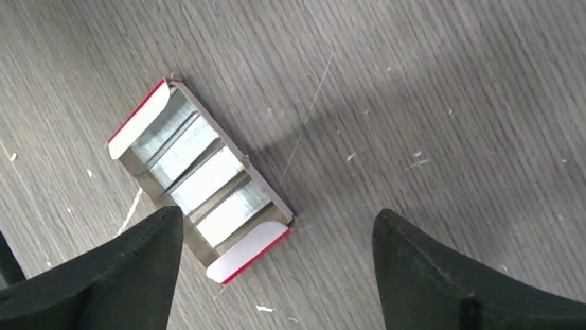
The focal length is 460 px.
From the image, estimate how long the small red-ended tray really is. approx. 70 millimetres
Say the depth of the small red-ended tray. approx. 173 millimetres
